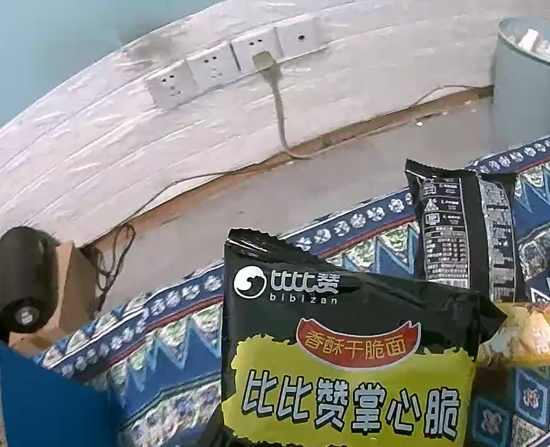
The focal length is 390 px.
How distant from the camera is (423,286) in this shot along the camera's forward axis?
9.6 centimetres

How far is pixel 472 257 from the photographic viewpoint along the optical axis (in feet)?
0.723

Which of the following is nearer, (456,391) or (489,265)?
(456,391)

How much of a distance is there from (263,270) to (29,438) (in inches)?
6.74

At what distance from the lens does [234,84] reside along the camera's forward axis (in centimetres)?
73.2

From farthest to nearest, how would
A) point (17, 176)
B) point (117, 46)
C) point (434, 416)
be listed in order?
1. point (17, 176)
2. point (117, 46)
3. point (434, 416)

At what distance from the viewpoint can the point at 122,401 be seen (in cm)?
24.7

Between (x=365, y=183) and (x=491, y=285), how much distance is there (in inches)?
24.21

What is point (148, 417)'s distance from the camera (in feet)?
0.740

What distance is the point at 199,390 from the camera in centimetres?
22.5

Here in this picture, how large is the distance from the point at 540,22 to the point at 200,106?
2.503ft

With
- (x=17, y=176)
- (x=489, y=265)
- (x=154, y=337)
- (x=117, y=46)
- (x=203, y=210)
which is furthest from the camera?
(x=203, y=210)

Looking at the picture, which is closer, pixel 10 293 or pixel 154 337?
pixel 154 337

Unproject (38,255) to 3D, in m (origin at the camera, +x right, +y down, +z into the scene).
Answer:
(-0.529, 0.038, 0.740)

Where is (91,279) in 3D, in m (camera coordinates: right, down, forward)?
(-0.441, 0.110, 0.840)

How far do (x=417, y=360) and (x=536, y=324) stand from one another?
0.535 feet

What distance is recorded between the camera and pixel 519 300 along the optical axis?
0.687ft

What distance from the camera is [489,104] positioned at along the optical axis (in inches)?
34.74

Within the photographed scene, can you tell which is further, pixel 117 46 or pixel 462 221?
pixel 117 46

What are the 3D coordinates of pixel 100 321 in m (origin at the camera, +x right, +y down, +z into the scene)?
(-0.146, 0.072, 0.287)

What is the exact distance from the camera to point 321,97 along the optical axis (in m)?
0.807

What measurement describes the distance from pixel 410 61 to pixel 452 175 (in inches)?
25.89

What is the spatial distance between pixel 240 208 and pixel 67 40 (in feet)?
1.703
